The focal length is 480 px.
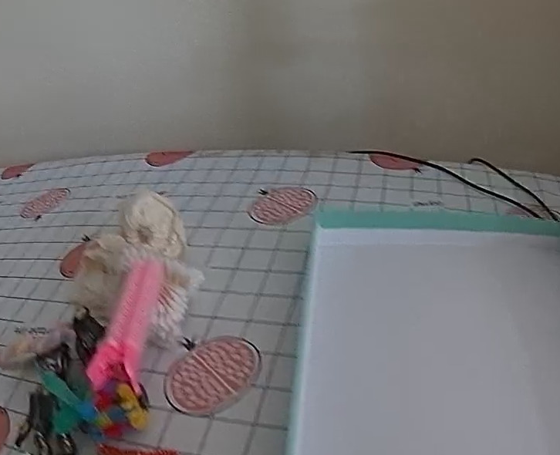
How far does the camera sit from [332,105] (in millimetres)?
609

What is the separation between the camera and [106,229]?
0.490 meters

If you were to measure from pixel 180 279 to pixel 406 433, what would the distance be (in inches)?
8.14

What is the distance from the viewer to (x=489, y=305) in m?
0.335

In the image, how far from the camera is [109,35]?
0.630 meters

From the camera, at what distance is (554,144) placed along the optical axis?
1.768 feet

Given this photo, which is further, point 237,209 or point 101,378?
point 237,209

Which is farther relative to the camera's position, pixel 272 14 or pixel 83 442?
pixel 272 14

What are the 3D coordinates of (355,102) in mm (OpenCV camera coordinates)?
(94, -165, 600)

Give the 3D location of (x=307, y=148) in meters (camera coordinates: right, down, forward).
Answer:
(0.036, -0.110, 0.652)

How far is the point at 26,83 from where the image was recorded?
70.4 cm

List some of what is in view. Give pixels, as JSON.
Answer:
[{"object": "tray", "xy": [299, 413]}]

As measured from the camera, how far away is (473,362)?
0.960ft

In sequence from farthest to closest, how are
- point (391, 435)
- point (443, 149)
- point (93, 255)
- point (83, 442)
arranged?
1. point (443, 149)
2. point (93, 255)
3. point (83, 442)
4. point (391, 435)

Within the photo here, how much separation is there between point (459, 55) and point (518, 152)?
150mm

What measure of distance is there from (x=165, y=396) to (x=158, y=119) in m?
0.484

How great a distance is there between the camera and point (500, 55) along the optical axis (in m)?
0.507

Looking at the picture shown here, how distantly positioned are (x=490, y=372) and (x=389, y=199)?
230 mm
